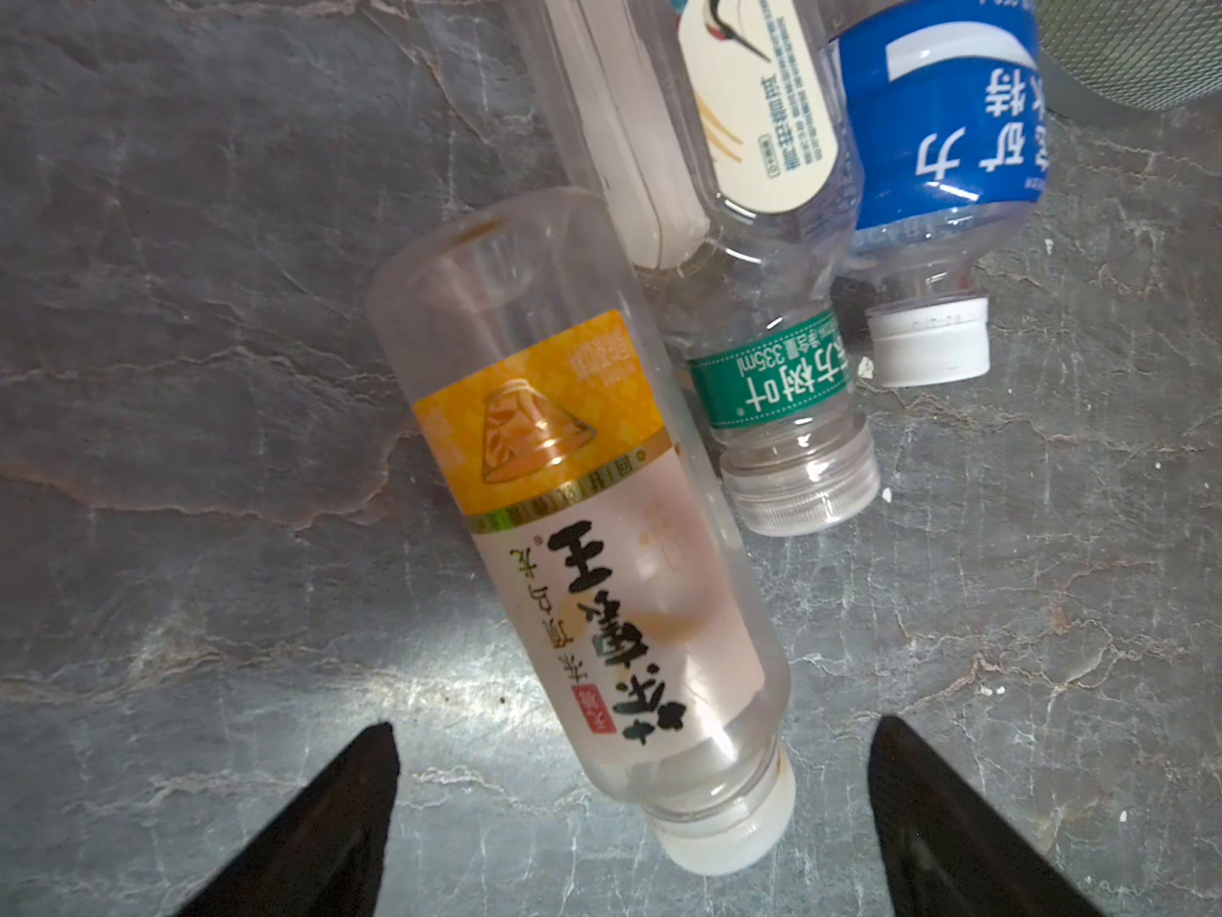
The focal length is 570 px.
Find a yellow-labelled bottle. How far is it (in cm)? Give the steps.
Location: (574, 520)
Endpoints: (468, 216), (747, 864)
Size in pixels = sqrt((747 - 468)^2 + (864 - 216)^2) = 706 px
Real size: about 14.8 cm
Distance = focal length * real size / size in pixels = 570 * 14.8 / 706 = 11.9 cm
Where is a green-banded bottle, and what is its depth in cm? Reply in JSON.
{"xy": [771, 379], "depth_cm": 13.9}
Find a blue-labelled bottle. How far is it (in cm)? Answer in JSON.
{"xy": [938, 122], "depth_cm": 13.8}
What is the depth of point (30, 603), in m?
0.128
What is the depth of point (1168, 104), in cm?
21.9
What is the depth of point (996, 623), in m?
0.228
